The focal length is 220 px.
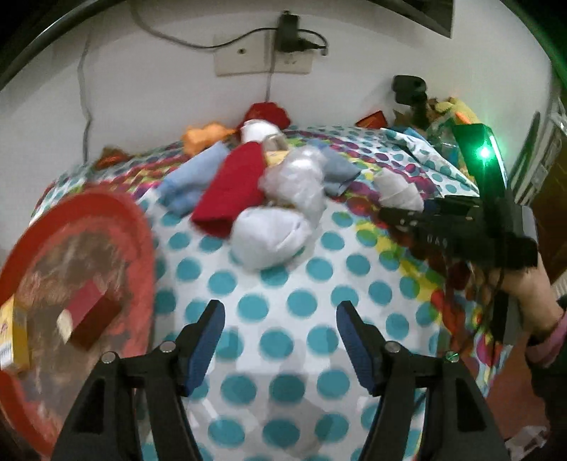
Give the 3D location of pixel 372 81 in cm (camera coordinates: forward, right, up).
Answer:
(34.1, 20.1, 35.5)

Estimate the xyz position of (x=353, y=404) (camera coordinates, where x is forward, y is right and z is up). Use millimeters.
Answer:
(117, 51, -112)

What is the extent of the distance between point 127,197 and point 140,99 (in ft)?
0.743

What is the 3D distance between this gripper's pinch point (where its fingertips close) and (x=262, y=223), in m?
0.056

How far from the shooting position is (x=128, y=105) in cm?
25.1

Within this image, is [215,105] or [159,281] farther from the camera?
[215,105]

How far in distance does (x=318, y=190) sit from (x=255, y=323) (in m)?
0.118

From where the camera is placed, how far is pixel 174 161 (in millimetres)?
297

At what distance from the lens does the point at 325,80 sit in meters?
0.330

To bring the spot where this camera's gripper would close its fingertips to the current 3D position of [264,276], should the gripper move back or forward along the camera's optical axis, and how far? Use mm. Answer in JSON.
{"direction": "forward", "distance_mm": 52}

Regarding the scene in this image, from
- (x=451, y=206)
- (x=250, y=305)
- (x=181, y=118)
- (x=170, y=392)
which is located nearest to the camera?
(x=170, y=392)

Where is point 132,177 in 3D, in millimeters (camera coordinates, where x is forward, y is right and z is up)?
(270, -229, 104)

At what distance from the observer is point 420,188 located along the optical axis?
28.4 centimetres

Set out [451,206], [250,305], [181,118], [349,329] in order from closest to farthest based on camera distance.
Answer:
[349,329], [250,305], [451,206], [181,118]

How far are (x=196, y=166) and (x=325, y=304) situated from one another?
0.628ft

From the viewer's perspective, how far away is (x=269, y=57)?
268mm

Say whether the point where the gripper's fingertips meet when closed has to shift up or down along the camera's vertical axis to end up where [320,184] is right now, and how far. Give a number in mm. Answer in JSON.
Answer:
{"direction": "up", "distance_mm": 88}

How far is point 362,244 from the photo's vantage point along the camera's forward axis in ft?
0.684

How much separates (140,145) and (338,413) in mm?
478

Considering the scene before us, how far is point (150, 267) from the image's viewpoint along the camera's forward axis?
0.137m

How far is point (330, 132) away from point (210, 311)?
40.8cm

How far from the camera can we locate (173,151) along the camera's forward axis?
319mm

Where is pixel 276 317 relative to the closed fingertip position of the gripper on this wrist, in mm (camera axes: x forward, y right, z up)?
(29, -2, -20)

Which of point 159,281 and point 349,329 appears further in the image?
point 159,281

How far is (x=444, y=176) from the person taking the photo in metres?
0.314

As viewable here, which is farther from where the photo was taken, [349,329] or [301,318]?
[301,318]

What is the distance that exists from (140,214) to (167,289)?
73 mm
